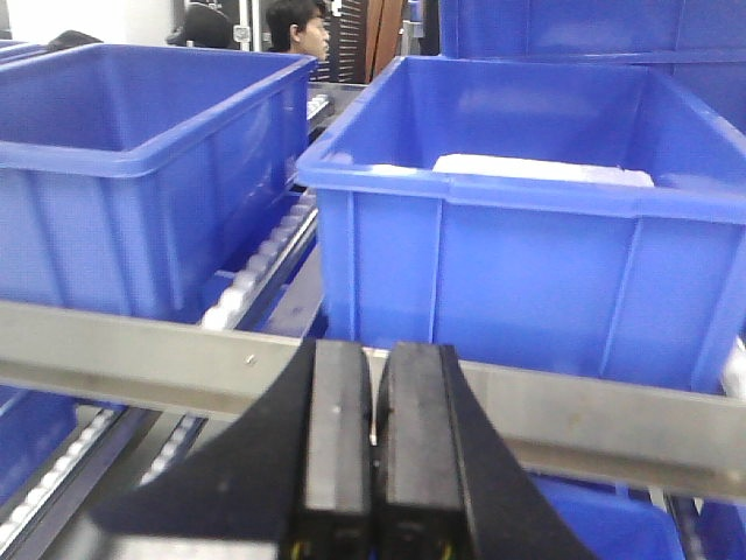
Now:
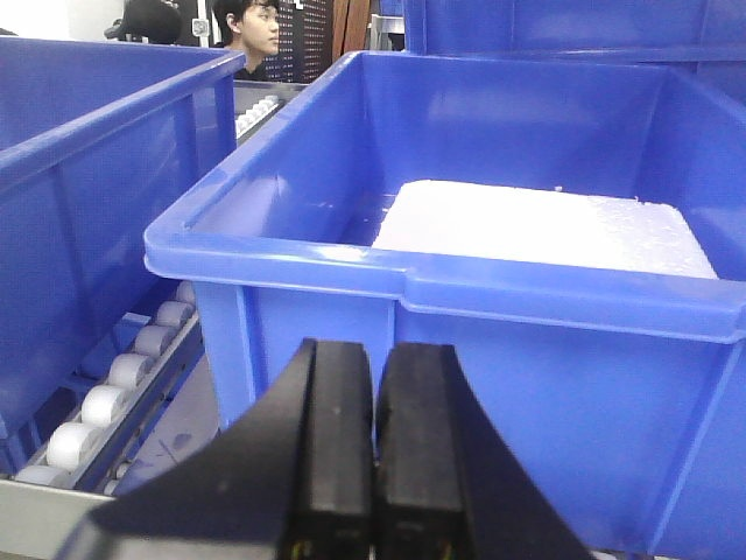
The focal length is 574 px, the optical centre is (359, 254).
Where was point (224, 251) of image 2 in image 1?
[345, 170]
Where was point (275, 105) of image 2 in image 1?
[326, 102]
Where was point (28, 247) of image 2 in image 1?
[196, 186]
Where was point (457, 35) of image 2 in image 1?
[483, 42]
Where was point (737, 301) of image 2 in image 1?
[629, 193]
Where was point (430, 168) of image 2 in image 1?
[460, 149]
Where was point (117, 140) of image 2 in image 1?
[240, 120]
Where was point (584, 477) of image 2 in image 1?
[555, 320]
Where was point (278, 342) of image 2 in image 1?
[369, 231]
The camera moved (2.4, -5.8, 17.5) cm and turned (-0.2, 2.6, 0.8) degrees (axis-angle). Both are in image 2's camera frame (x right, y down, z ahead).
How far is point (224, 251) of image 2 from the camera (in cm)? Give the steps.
In image 1: (345, 170)
Lens distortion: small
Corrected for the turn = (345, 170) rotated by (0.2, -2.6, -0.8) degrees = (318, 168)
Parallax in x = 318 - 224 = 94 px
Pixels from centre = 318 - 359 = -41 px
Depth = (focal length * move right - pixels from centre * move ahead) / parallax = (574 * 2.4 - (-41) * 17.5) / 94 = (1377.6 - (-717.5)) / 94 = 2095.1 / 94 = 22.3 cm
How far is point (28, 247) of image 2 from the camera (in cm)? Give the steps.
In image 1: (196, 186)
Lens distortion: small
Corrected for the turn = (196, 186) rotated by (0.2, -2.6, -0.8) degrees = (166, 185)
Parallax in x = 166 - 28 = 138 px
Pixels from centre = 166 - 359 = -193 px
Depth = (focal length * move right - pixels from centre * move ahead) / parallax = (574 * 2.4 - (-193) * 17.5) / 138 = (1377.6 - (-3377.5)) / 138 = 4755.1 / 138 = 34.5 cm
